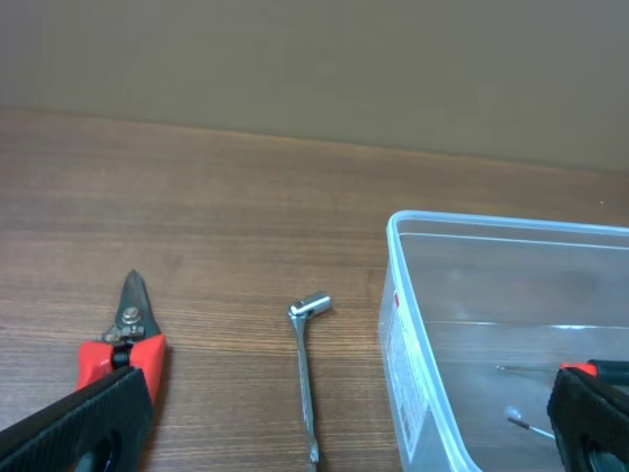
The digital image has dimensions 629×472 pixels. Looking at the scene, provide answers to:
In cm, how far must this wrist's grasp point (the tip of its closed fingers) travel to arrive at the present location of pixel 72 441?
5.2

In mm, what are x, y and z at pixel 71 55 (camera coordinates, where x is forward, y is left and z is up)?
(554, 300, 224)

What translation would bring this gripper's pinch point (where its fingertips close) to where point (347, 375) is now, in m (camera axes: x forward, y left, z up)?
(0.198, -0.016, -0.062)

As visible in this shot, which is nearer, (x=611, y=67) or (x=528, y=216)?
(x=528, y=216)

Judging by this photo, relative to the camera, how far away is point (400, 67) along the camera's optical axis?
553 millimetres

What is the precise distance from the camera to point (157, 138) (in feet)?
1.839

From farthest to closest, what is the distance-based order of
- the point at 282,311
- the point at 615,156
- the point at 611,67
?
the point at 615,156
the point at 611,67
the point at 282,311

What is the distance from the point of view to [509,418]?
0.271 metres

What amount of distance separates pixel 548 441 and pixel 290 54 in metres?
0.498

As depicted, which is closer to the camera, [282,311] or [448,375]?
[448,375]

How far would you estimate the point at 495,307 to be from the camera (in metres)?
0.331

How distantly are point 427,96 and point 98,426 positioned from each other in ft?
1.895

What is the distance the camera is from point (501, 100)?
0.577 meters

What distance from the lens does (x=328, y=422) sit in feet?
0.861

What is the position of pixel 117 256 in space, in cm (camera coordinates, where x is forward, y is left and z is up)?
(37.1, 16.4, -1.7)

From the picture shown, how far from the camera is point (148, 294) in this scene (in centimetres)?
33.9

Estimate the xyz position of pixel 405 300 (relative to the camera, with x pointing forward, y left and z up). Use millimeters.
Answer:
(212, -46, -33)

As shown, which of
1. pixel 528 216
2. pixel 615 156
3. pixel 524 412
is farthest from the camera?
pixel 615 156

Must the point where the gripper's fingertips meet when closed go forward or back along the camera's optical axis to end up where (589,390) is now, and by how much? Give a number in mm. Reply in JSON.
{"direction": "back", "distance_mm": 18}

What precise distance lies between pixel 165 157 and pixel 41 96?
210 millimetres

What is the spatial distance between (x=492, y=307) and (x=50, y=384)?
12.17 inches

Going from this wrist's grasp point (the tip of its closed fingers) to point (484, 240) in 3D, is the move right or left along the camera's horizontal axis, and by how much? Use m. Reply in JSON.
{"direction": "right", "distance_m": 0.113}

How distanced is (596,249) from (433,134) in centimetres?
34.8

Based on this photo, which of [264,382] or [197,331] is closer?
[264,382]

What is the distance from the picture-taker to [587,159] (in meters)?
0.630

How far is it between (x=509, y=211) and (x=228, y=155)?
1.165 feet

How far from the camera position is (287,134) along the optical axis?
612 millimetres
